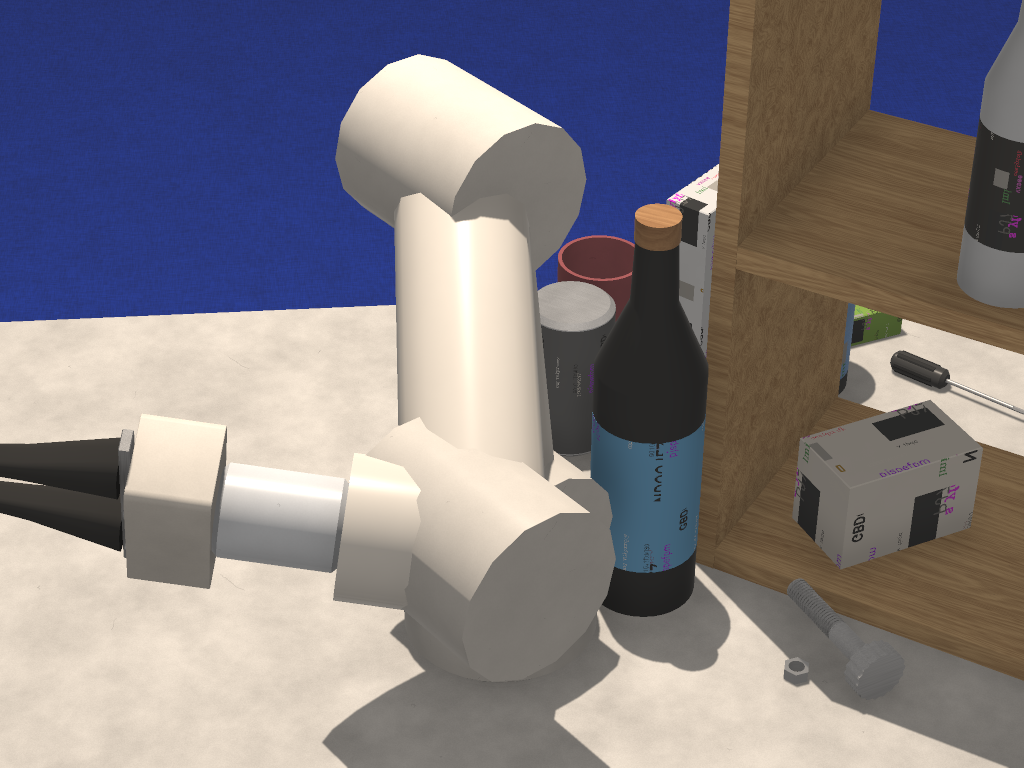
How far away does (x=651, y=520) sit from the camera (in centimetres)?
146.7

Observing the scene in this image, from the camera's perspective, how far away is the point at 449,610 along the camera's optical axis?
3.597ft

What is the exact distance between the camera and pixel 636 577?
4.908 feet

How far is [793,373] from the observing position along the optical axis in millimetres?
1588

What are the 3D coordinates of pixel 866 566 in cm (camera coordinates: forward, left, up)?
(153.6, -25.0, -12.9)

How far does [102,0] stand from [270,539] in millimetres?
3093

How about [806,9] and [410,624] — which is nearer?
[806,9]

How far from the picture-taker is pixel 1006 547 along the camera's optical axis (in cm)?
155.4

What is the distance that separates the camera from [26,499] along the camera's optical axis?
1.150 meters

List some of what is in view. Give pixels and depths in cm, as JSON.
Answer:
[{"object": "bottle", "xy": [651, 427], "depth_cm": 142.2}, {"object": "box", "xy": [886, 483], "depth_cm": 150.4}]

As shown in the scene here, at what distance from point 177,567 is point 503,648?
0.179 metres

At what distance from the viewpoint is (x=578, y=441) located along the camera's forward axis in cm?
165.6

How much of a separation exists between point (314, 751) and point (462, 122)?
43.4 cm

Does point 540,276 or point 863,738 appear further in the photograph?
point 540,276

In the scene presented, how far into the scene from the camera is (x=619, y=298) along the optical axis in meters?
1.672

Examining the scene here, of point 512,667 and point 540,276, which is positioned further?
point 540,276

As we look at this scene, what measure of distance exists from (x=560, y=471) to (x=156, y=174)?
87.77 inches

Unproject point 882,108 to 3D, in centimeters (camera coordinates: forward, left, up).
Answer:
(370.9, -63.1, 46.9)
